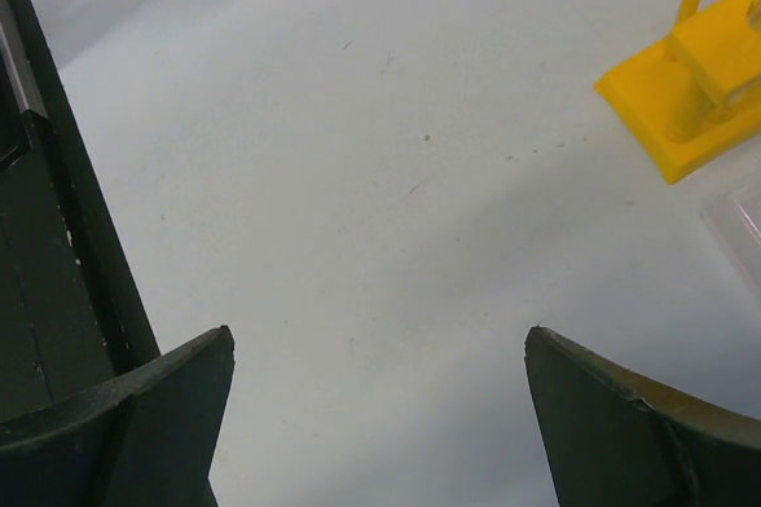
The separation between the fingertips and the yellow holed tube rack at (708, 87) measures 18.5 centimetres.
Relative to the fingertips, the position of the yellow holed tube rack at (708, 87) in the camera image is higher.
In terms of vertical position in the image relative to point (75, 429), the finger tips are further up.
